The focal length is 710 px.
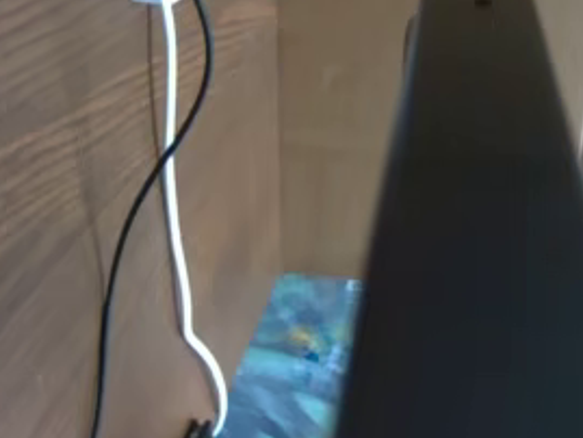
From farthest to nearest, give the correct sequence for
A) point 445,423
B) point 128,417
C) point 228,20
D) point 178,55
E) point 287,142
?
point 287,142 → point 228,20 → point 178,55 → point 128,417 → point 445,423

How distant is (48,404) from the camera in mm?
454

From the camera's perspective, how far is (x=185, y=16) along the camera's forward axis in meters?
0.615

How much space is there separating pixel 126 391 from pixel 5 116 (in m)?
0.255

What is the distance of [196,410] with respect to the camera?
0.735 metres

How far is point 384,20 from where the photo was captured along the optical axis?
0.911 metres

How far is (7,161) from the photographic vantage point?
394 millimetres

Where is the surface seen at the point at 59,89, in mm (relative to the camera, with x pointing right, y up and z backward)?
(-130, 74, -436)

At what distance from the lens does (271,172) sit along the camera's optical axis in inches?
38.20

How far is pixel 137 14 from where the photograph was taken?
0.526 m

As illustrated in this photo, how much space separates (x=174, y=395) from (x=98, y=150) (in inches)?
10.68

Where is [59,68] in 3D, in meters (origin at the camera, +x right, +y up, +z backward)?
(-0.130, 0.087, -0.434)

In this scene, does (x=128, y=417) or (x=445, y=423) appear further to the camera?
(x=128, y=417)

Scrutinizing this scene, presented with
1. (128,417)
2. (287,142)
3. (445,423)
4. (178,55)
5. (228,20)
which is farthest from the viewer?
(287,142)

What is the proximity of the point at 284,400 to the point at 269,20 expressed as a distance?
0.644 metres

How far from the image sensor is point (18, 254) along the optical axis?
410 millimetres

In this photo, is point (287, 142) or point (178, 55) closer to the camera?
point (178, 55)

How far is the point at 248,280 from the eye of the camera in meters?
0.899

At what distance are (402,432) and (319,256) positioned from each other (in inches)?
40.84

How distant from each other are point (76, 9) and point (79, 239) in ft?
0.460

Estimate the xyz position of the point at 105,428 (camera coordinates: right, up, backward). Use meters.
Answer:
(-0.128, -0.148, -0.533)

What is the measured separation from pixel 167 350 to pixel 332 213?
0.456 meters

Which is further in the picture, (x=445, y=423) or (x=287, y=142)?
(x=287, y=142)
